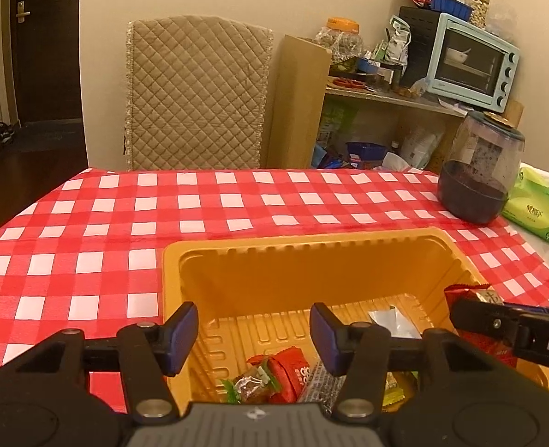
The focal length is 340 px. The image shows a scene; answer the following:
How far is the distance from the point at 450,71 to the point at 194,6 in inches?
35.74

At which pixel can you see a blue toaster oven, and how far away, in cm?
(474, 60), 101.6 cm

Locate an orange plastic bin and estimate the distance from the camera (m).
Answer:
[311, 266], 0.288 m

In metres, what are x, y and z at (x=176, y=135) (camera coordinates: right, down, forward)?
(-0.294, -0.265, 0.983)

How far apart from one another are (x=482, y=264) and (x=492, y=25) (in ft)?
3.705

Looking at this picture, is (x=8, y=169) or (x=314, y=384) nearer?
(x=314, y=384)

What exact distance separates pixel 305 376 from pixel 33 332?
222 mm

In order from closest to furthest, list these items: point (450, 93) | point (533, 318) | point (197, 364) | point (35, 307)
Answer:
point (533, 318) → point (197, 364) → point (35, 307) → point (450, 93)

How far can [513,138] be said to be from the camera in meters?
0.407

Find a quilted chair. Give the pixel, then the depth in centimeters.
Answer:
[195, 90], 93.4 centimeters

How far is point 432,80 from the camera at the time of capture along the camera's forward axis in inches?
39.41

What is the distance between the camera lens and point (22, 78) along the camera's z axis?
2104mm

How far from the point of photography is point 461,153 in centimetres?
45.3

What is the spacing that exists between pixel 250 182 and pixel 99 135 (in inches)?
37.26

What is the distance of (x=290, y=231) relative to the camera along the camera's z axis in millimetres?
394

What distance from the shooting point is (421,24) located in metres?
0.979

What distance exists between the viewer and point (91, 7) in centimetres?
87.1

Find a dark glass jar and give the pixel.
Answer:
[479, 174]

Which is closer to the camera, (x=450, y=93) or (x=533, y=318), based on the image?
(x=533, y=318)

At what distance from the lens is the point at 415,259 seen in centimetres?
32.2

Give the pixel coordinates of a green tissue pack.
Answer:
(534, 208)

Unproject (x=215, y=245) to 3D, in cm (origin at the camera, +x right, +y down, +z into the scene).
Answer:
(-4.5, 1.7, 26.4)
